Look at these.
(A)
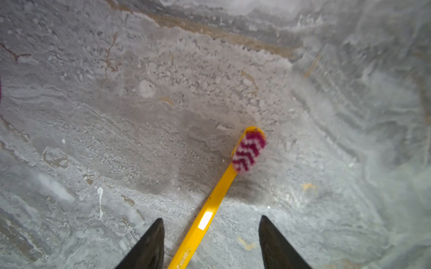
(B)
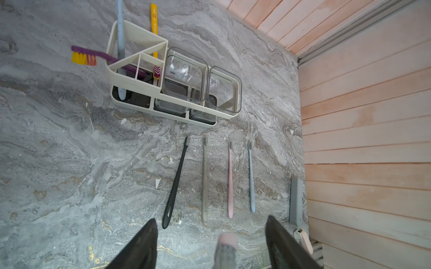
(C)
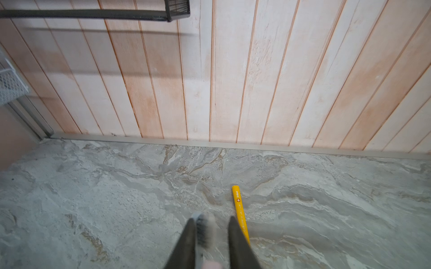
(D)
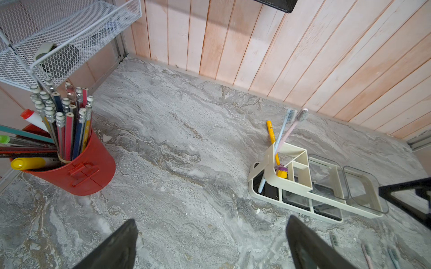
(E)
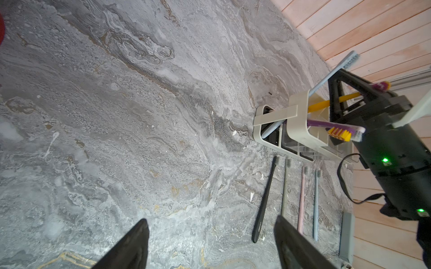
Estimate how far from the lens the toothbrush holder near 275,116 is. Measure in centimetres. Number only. 29.1
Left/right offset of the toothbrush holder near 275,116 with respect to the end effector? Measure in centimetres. right by 12.3
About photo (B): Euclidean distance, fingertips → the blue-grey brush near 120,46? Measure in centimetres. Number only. 23.6
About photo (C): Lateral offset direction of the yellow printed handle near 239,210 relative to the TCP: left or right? right
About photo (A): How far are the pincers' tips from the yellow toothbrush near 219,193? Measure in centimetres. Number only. 1.7
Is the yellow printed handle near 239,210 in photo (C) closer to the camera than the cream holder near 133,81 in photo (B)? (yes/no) no
